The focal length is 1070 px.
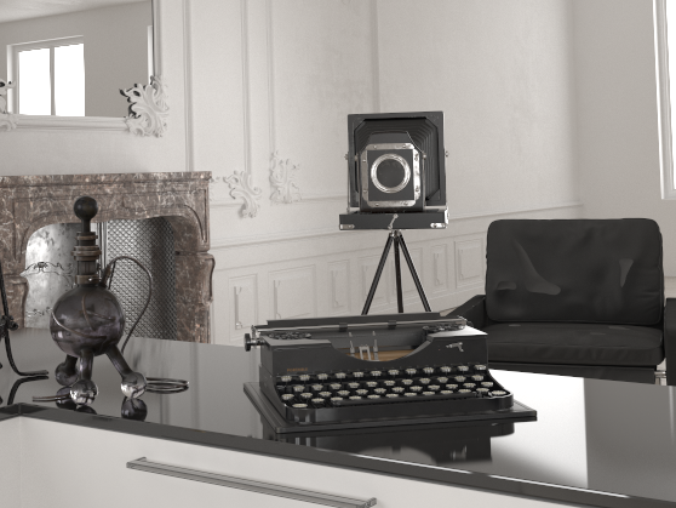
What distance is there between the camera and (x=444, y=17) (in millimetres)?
9389

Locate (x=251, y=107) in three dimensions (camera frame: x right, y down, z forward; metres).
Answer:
(-0.57, -0.96, 6.95)

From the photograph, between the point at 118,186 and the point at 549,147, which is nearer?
the point at 118,186

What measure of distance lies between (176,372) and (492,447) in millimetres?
697

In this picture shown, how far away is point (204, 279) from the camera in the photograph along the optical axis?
5898 millimetres

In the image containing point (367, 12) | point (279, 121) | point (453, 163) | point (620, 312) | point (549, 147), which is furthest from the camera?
point (549, 147)

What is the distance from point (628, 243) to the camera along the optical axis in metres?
5.15

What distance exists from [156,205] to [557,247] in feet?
6.65

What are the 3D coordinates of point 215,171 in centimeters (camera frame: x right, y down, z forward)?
(-77, -52, 670)

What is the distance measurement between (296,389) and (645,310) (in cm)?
381

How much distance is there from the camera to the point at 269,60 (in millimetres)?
7152

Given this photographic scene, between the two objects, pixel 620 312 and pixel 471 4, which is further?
pixel 471 4

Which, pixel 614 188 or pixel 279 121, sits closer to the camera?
pixel 279 121

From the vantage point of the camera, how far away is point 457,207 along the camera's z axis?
964 centimetres

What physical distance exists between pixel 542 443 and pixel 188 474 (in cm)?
45

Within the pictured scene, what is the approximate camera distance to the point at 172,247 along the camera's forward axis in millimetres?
5945

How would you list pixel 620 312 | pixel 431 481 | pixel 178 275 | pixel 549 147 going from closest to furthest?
pixel 431 481 < pixel 620 312 < pixel 178 275 < pixel 549 147

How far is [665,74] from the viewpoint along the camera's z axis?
11.8 meters

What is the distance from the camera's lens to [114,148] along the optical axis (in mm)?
5927

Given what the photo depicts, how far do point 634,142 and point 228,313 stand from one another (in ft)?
21.8

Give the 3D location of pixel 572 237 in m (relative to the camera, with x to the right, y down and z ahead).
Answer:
(1.12, -0.09, 5.23)

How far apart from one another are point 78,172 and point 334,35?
2832 mm

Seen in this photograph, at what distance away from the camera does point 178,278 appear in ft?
19.5
